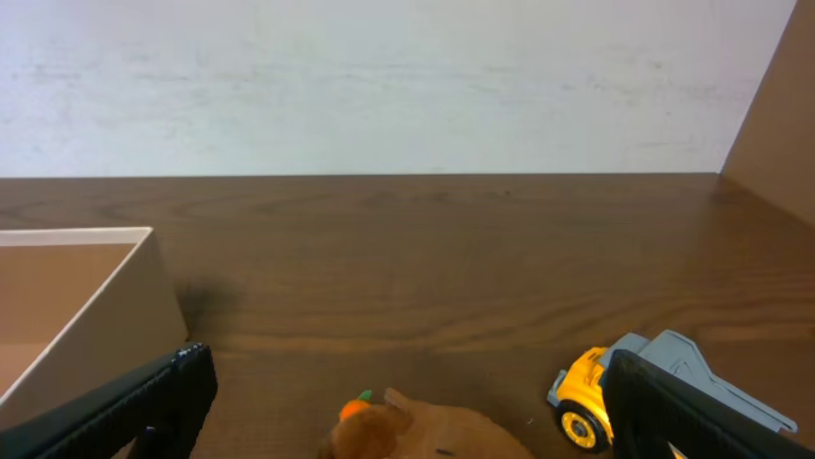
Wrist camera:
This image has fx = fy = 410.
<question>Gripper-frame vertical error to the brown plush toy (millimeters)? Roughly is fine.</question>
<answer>98 mm down</answer>
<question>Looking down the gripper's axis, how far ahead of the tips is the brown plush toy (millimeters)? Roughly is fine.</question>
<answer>67 mm</answer>
